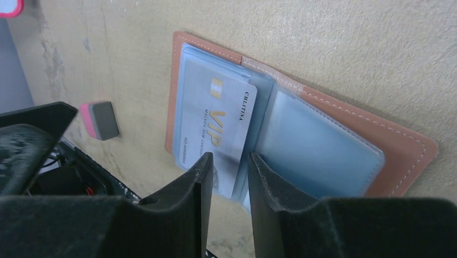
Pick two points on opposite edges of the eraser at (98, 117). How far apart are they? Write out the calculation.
Actual span: about 4.4 cm
Edges: (94, 102), (104, 139)
Span in pixels = sqrt((104 - 94)^2 + (139 - 102)^2) = 38 px
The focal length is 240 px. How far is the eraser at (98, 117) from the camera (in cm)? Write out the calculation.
Depth = focal length * actual span / span in pixels = 240 * 4.4 / 38 = 27.8 cm
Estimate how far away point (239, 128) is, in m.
0.141
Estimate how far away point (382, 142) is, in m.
0.105
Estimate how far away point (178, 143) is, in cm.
19.1
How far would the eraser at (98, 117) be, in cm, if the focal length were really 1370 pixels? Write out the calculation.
Depth = focal length * actual span / span in pixels = 1370 * 4.4 / 38 = 158.6 cm
